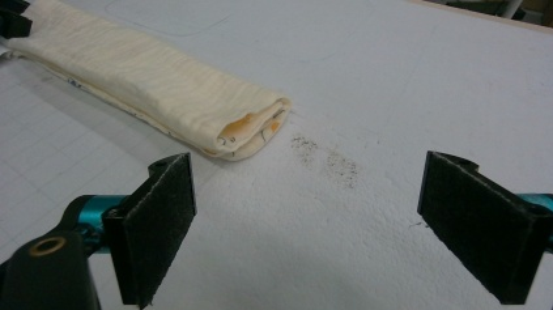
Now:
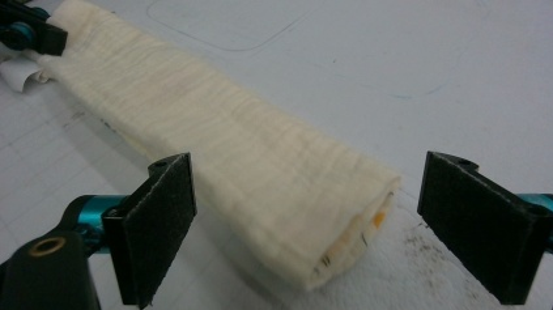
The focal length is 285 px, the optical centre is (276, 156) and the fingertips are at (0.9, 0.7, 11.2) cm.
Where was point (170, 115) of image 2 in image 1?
[125, 68]
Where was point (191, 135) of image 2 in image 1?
[142, 76]
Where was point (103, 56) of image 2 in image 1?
[67, 32]
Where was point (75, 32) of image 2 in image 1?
[39, 20]
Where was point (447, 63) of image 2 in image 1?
[339, 41]
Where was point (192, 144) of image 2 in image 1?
[143, 81]
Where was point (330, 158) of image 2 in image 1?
[240, 89]
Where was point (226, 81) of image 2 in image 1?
[168, 47]
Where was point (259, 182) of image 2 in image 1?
[191, 101]
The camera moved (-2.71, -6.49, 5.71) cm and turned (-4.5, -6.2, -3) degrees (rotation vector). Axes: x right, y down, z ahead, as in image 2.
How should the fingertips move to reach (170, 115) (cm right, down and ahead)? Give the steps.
Match in image 1: (125, 68)
Lens distortion: small
With the camera's turn undone = (125, 68) rotated by (4.5, 6.2, 3) degrees = (164, 41)
Shift in y = 41 - 115 = -74 px
Pixels from centre = 41 - 156 = -115 px
Depth = (focal length * move down - pixels from centre * move ahead) / shift = (285 * (-6.49) - (-115) * 5.71) / (-74) = (-1849.65 - (-656.65)) / (-74) = -1193 / (-74) = 16.1 cm
Right of the camera = (x - centre x) * depth / focal length = (170 - 276) * 16.1 / 285 = -6.0 cm
Down from the camera = (y - centre y) * depth / focal length = (115 - 156) * 16.1 / 285 = -2.3 cm
From the fingertips = (right, down, depth) - fingertips = (-6.0, -2.3, 16.1) - (0.9, 0.7, 11.2) = (-6.9, -3.0, 4.9) cm
Between the fingers? no
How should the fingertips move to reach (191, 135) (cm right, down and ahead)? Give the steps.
Match in image 1: (142, 76)
Lens distortion: small
With the camera's turn undone = (142, 76) rotated by (4.5, 6.2, 3) degrees = (180, 49)
Shift in y = 49 - 135 = -86 px
Pixels from centre = 49 - 156 = -107 px
Depth = (focal length * move down - pixels from centre * move ahead) / shift = (285 * (-6.49) - (-107) * 5.71) / (-86) = (-1849.65 - (-610.97)) / (-86) = -1238.68 / (-86) = 14.4 cm
Right of the camera = (x - centre x) * depth / focal length = (191 - 276) * 14.4 / 285 = -4.3 cm
Down from the camera = (y - centre y) * depth / focal length = (135 - 156) * 14.4 / 285 = -1.1 cm
From the fingertips = (right, down, depth) - fingertips = (-4.3, -1.1, 14.4) - (0.9, 0.7, 11.2) = (-5.2, -1.8, 3.2) cm
Between the fingers? no
